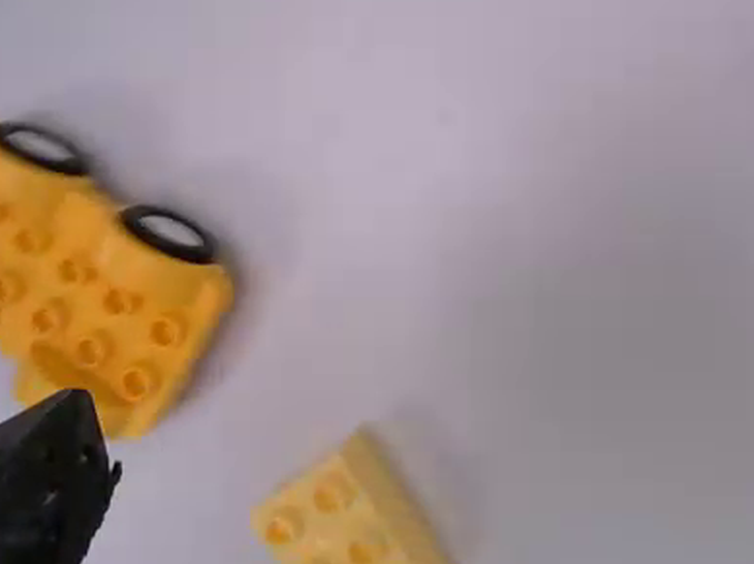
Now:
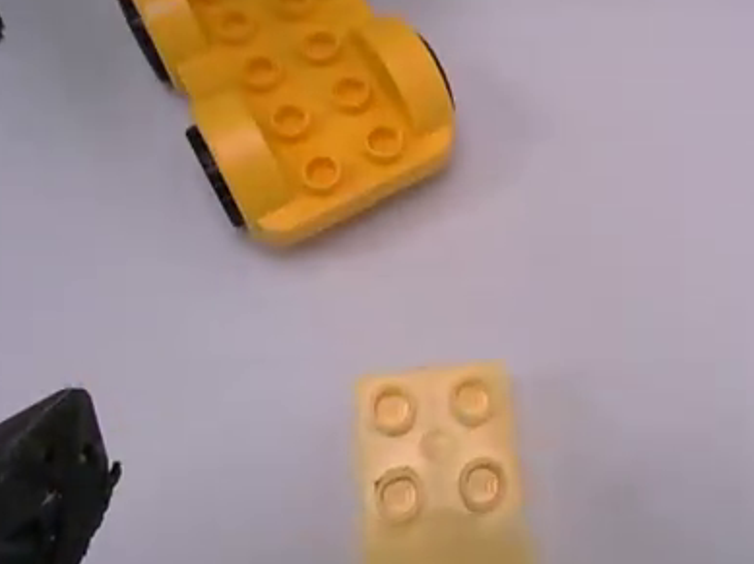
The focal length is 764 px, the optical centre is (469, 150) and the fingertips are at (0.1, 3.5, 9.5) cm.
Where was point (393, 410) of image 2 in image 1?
[283, 528]
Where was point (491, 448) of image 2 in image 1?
[360, 521]
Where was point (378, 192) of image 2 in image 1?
[190, 361]
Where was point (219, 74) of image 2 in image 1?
[20, 341]
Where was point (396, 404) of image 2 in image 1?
[283, 523]
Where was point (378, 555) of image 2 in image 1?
out of view
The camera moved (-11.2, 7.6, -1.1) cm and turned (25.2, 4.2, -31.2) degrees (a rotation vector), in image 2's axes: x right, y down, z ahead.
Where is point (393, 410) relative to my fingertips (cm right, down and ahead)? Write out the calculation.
Same point in image 1: (283, 528)
Lens distortion: small
Without the rotation = (283, 528) rotated by (-25.2, -4.2, 31.2) degrees = (-213, 840)
Shift in x = -213 - 393 = -606 px
Pixels from centre = -213 - 469 = -682 px
Depth = (focal length · move right - pixels from centre · move ahead) / shift = (764 · (-11.2) - (-682) · (-1.1)) / (-606) = (-8556.8 - 750.2) / (-606) = -9307 / (-606) = 15.4 cm
Right of the camera = (x - centre x) · depth / focal length = (393 - 469) · 15.4 / 764 = -1.5 cm
Down from the camera = (y - centre y) · depth / focal length = (410 - 150) · 15.4 / 764 = 5.2 cm
Offset = (right, down, depth) - fingertips = (-1.5, 5.2, 15.4) - (0.1, 3.5, 9.5) = (-1.6, 1.7, 5.9) cm
Between the fingers? no
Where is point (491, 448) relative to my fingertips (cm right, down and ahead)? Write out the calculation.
Same point in image 1: (360, 521)
Lens distortion: small
Without the rotation = (360, 521) rotated by (-25.2, -4.2, 31.2) degrees = (-116, 889)
Shift in x = -116 - 491 = -607 px
Pixels from centre = -116 - 469 = -585 px
Depth = (focal length · move right - pixels from centre · move ahead) / shift = (764 · (-11.2) - (-585) · (-1.1)) / (-607) = (-8556.8 - 643.5) / (-607) = -9200.3 / (-607) = 15.2 cm
Right of the camera = (x - centre x) · depth / focal length = (491 - 469) · 15.2 / 764 = 0.4 cm
Down from the camera = (y - centre y) · depth / focal length = (448 - 150) · 15.2 / 764 = 5.9 cm
Offset = (right, down, depth) - fingertips = (0.4, 5.9, 15.2) - (0.1, 3.5, 9.5) = (0.3, 2.4, 5.7) cm
Between the fingers? no
